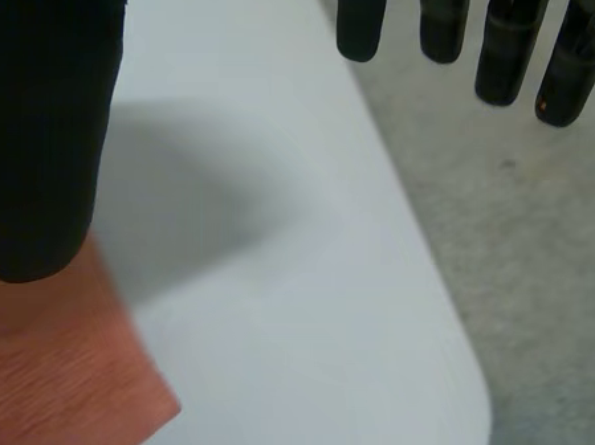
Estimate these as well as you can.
**how far away is the spot at x=481, y=175 from the camera in this shot
[m]**
The camera is 0.503 m from the spot at x=481, y=175.

**Depth of the spot at x=256, y=54 from the viewer? [m]**
I'd estimate 0.377 m.

**Can you see whether the spot at x=215, y=19 or the spot at x=171, y=299 is farther from the camera?**
It's the spot at x=215, y=19.

**What is the depth value of the spot at x=538, y=196? [m]**
Approximately 0.485 m.

**How far does the spot at x=171, y=299 sit from the spot at x=256, y=54? [m]**
Straight line: 0.209 m.

**Along the viewing direction, how far away is the spot at x=437, y=190? [m]**
Looks like 0.525 m.

